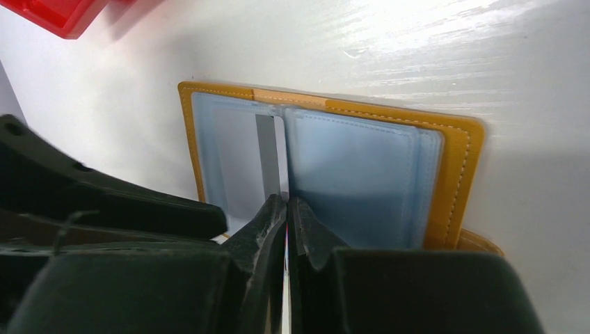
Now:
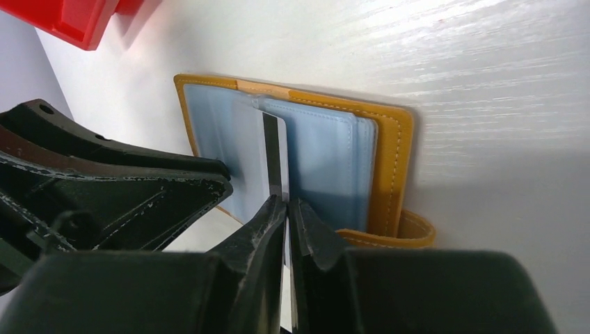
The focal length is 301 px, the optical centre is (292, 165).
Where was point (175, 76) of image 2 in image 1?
[180, 84]
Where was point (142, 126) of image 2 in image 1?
[126, 132]
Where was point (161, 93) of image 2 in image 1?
[159, 97]
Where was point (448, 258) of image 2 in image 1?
on the gripper
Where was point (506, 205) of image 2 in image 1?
out of view
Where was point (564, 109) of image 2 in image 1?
out of view
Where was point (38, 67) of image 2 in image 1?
out of view
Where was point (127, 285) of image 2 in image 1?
on the gripper
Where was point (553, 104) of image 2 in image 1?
out of view
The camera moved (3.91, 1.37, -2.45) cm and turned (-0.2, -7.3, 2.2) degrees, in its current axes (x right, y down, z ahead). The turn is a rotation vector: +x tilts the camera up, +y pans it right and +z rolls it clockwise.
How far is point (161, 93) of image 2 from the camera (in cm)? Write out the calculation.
In image 1: (159, 97)
Lens distortion: small
With the camera's turn undone = (159, 97) rotated by (0.2, 7.3, -2.2) degrees = (200, 103)
Parallax in x = 200 - 161 = 39 px
Pixels from centre = 200 - 292 = -92 px
Depth = (focal length · move right - pixels from centre · move ahead) / parallax = (301 · 3.91 - (-92) · (-2.45)) / 39 = (1176.91 - 225.4) / 39 = 951.51 / 39 = 24.4 cm
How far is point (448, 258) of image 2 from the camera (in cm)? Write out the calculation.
In image 1: it moves with the camera, so can't triangulate
Depth by eye ≈ 3.3 cm
